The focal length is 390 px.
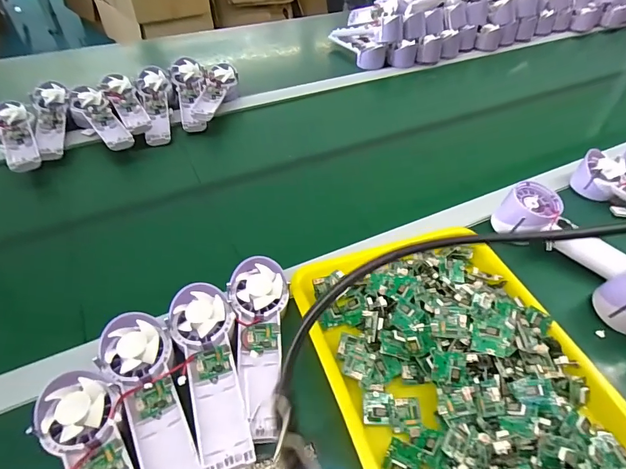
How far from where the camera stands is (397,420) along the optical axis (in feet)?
1.17

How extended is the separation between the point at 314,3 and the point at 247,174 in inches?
81.65

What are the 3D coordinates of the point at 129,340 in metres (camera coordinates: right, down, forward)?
(-0.170, 0.098, 0.361)

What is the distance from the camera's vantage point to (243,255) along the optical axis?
2.902 feet

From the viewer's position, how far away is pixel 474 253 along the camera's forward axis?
48.8 cm

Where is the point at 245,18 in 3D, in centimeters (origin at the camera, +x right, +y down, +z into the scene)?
(-41.4, -133.2, 239.0)

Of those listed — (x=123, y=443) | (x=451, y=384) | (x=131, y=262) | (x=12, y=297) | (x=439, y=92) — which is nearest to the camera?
(x=123, y=443)

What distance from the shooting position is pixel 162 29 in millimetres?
2134

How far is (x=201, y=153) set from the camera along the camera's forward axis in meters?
0.72

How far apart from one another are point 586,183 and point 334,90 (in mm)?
576

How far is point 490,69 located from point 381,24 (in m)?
0.38

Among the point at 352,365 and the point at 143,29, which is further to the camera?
the point at 143,29

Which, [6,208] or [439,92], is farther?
[439,92]

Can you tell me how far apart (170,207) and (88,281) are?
0.24m

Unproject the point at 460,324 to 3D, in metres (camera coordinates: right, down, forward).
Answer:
(0.141, 0.086, 0.370)

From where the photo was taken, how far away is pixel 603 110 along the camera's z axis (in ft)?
4.51

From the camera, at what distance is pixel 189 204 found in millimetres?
764

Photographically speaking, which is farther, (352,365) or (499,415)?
(352,365)

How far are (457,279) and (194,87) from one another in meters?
0.59

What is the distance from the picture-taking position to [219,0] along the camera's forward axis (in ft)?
7.39

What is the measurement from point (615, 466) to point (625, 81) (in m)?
1.51

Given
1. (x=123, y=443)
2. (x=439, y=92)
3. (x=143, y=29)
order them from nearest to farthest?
(x=123, y=443) → (x=439, y=92) → (x=143, y=29)

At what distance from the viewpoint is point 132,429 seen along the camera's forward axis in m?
0.33
